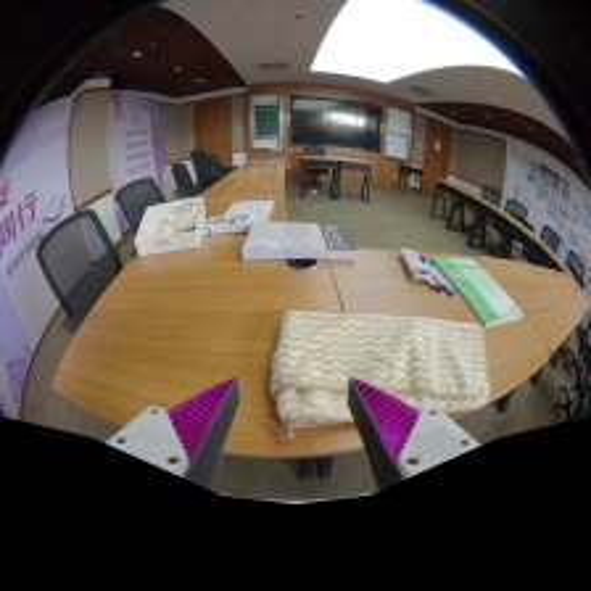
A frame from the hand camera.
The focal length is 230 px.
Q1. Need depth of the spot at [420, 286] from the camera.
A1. 19.1 inches

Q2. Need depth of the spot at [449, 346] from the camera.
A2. 12.0 inches

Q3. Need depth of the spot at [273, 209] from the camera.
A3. 35.6 inches

